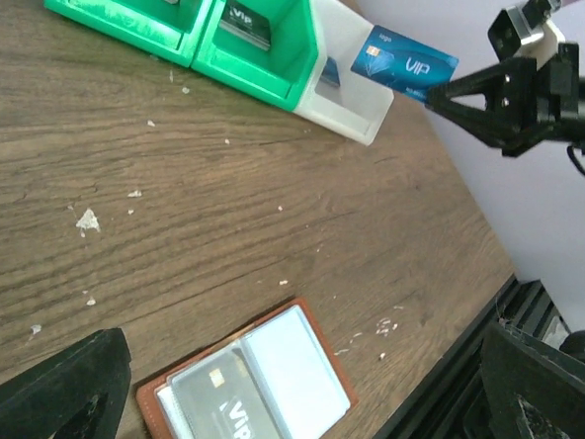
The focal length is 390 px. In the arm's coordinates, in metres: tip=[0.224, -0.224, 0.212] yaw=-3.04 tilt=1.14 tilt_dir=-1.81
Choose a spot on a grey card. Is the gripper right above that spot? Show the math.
Grey card: pixel (223, 406)
Where the gripper would land: (108, 420)
Offset right in the picture ~ 0.070 m
Offset up in the picture ~ 0.012 m
Picture right, in the arm's axes = (cos(yaw), sin(yaw)) = (cos(-3.04), sin(-3.04)) = (-0.995, -0.101)
Picture up, in the arm's axes = (-sin(yaw), cos(yaw)) = (0.101, -0.995)
Move = offset right * picture right + offset up * picture up = 0.070 * (-0.995, -0.101) + 0.012 * (0.101, -0.995) = (-0.068, -0.019) m
New position = tip + move = (0.224, -0.224) + (-0.068, -0.019) = (0.156, -0.243) m
Length of the move = sqrt((-0.068)**2 + (-0.019)**2) = 0.071 m
Lined up (within 0.02 m)? 0.071 >= 0.02, so no
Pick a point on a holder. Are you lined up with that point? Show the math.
Holder: pixel (280, 364)
Where the gripper would land: (108, 420)
Offset right in the picture ~ 0.114 m
Offset up in the picture ~ 0.045 m
Picture right, in the arm's axes = (cos(yaw), sin(yaw)) = (cos(-3.04), sin(-3.04)) = (-0.995, -0.101)
Picture up, in the arm's axes = (-sin(yaw), cos(yaw)) = (0.101, -0.995)
Move = offset right * picture right + offset up * picture up = 0.114 * (-0.995, -0.101) + 0.045 * (0.101, -0.995) = (-0.109, -0.056) m
New position = tip + move = (0.224, -0.224) + (-0.109, -0.056) = (0.115, -0.280) m
Length of the move = sqrt((-0.109)**2 + (-0.056)**2) = 0.123 m
Lined up (within 0.02 m)? 0.123 >= 0.02, so no
